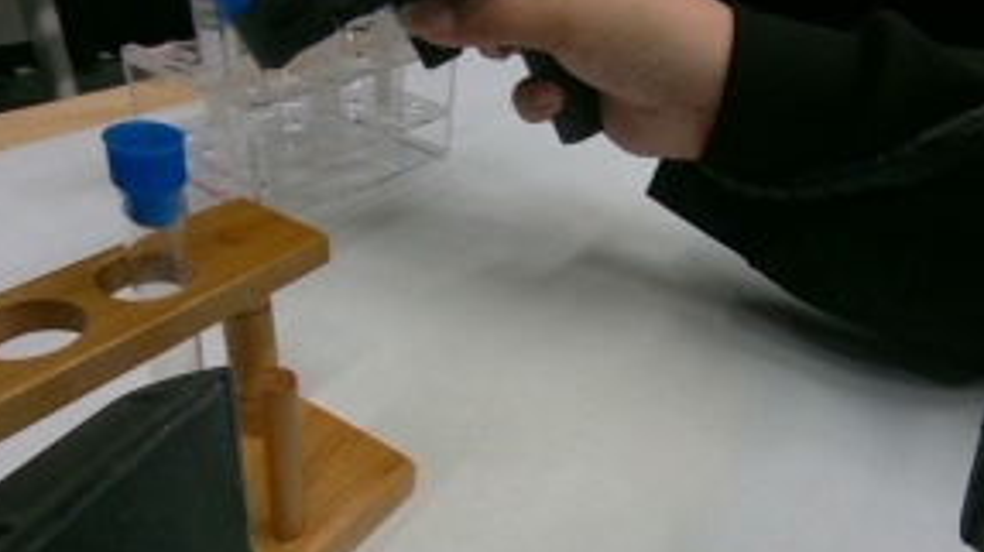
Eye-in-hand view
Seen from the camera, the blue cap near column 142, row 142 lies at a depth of 16.1 cm.
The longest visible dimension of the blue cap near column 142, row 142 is 2.2 cm.
